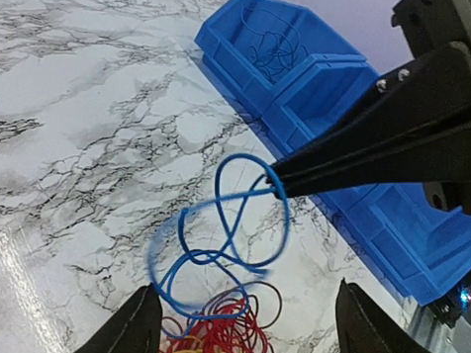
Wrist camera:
The gap from the gripper tips to the blue plastic three-compartment bin @ (x=293, y=72) is around 325 millimetres.
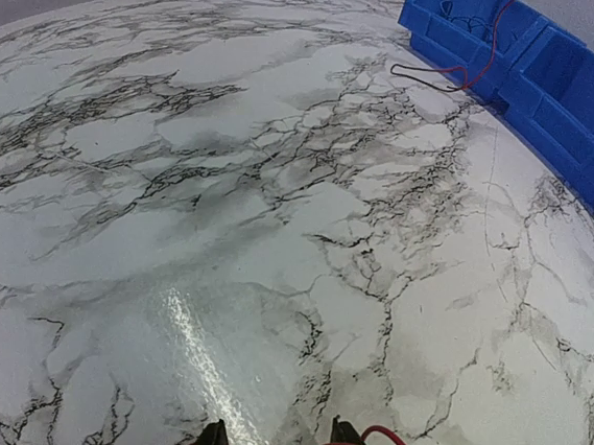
The gap from the gripper tips to the blue bin @ (x=544, y=117) is around 343 millimetres.
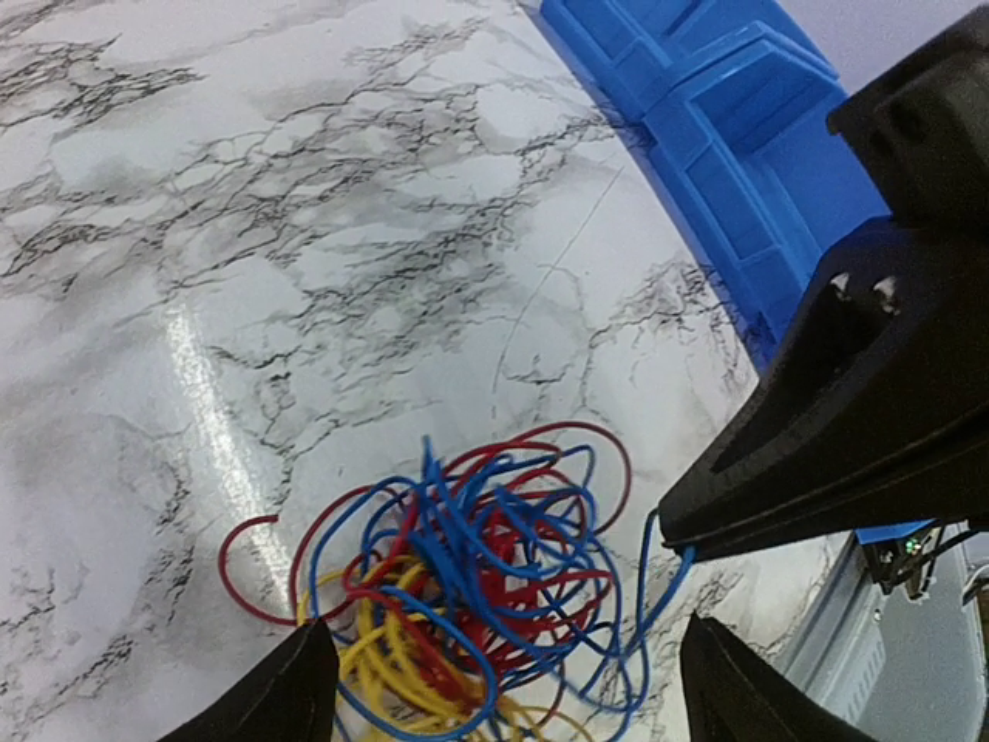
The gap from the gripper tips to the blue plastic three-compartment bin @ (x=730, y=88) is around 326 millimetres.
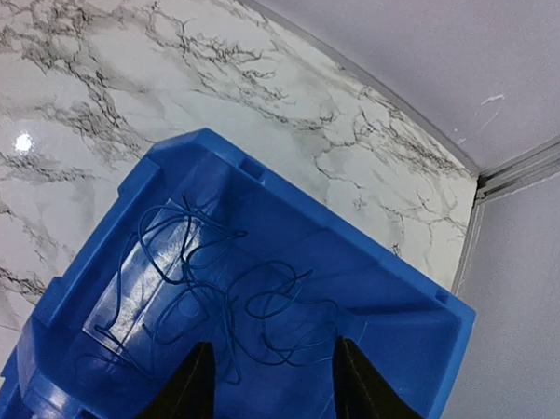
The gap from the gripper tips to the blue bin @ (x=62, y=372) is around 100 millimetres.
